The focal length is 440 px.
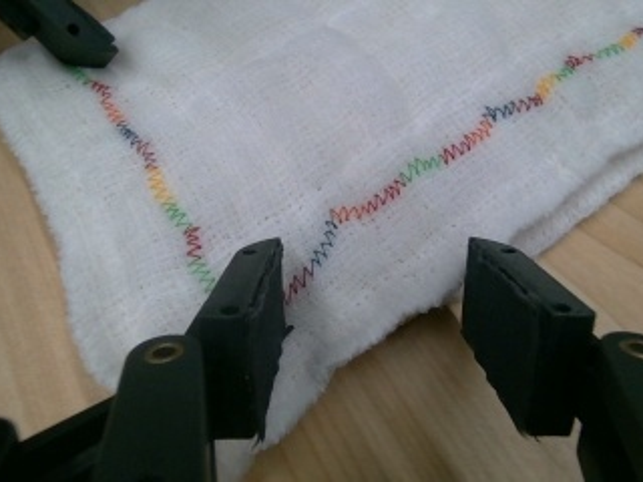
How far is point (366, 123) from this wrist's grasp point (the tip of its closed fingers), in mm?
37

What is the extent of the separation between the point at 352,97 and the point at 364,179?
0.025 meters

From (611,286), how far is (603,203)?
2.6 centimetres

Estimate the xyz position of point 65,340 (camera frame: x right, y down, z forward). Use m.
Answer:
(-0.064, 0.025, 0.111)

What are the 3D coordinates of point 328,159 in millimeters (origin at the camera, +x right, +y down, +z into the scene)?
(2, -20, 107)

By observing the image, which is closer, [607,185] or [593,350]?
[593,350]

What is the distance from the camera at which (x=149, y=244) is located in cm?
10.0

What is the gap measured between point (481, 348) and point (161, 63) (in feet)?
0.414

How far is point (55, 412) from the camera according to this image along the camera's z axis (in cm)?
10.4

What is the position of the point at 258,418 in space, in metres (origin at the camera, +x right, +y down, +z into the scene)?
(-0.010, 0.028, 0.068)

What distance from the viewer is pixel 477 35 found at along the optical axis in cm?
13.9

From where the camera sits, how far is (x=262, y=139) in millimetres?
111

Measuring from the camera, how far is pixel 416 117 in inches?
5.03

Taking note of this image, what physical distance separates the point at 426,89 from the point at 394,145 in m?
0.028

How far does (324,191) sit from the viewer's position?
103 mm

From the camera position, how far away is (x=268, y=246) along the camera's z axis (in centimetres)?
9.0

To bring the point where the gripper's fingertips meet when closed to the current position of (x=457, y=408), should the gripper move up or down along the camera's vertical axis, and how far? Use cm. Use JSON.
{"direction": "down", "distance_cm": 3.3}

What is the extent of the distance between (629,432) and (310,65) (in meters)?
0.109

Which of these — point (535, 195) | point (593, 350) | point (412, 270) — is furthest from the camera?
point (535, 195)

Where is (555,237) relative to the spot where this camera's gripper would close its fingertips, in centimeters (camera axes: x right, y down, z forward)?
(5.3, -0.7, 0.7)

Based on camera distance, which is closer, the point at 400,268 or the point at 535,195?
the point at 400,268

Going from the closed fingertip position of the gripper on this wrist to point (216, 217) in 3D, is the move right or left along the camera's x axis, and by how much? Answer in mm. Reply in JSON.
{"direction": "left", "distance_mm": 37}

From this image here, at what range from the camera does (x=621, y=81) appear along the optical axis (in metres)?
0.137

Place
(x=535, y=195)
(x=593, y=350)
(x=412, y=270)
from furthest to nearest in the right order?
1. (x=535, y=195)
2. (x=412, y=270)
3. (x=593, y=350)

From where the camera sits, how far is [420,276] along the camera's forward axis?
9.7 cm

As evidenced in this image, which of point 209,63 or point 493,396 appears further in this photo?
point 209,63

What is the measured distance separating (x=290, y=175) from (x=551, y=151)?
0.079 m
